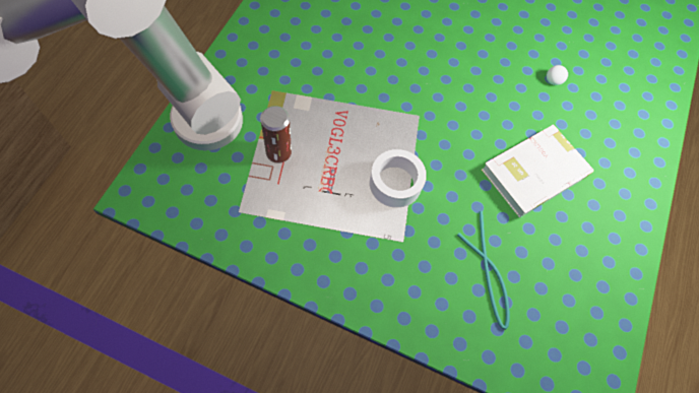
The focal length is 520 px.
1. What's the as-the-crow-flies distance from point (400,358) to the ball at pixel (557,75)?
1086 mm
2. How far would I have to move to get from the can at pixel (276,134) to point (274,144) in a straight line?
37 mm
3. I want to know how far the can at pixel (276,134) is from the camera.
941 mm
